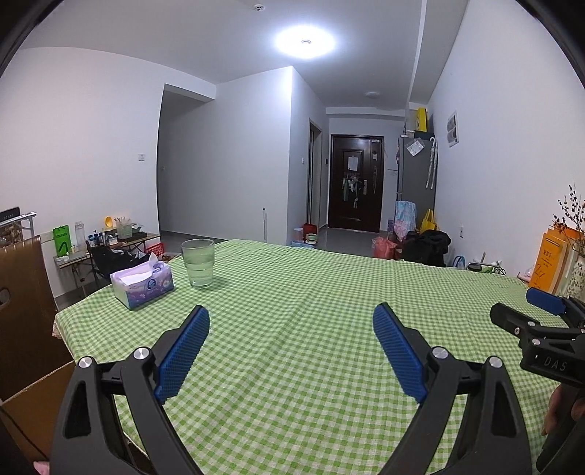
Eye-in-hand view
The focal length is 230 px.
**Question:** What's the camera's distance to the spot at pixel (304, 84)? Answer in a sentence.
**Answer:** The camera depth at the spot at pixel (304, 84) is 2.92 metres.

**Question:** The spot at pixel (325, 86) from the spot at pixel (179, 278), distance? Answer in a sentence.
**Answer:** Going straight from the spot at pixel (325, 86) to the spot at pixel (179, 278) covers 3.90 metres.

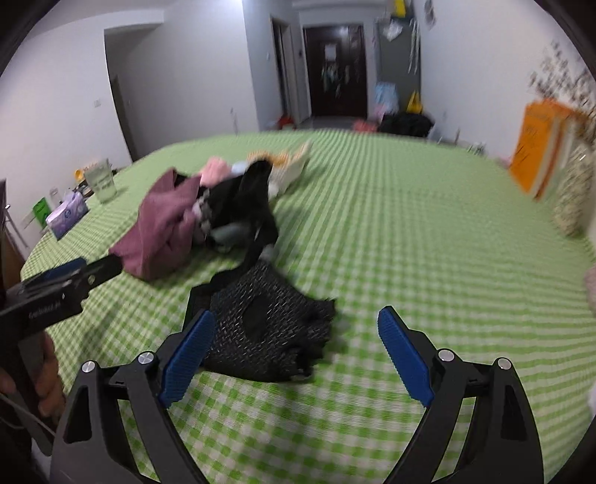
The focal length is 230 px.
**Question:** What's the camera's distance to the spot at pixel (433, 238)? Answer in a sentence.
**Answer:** The camera depth at the spot at pixel (433, 238) is 0.24 metres.

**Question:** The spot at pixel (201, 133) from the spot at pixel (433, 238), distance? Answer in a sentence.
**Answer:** Going straight from the spot at pixel (201, 133) to the spot at pixel (433, 238) covers 3.46 metres.

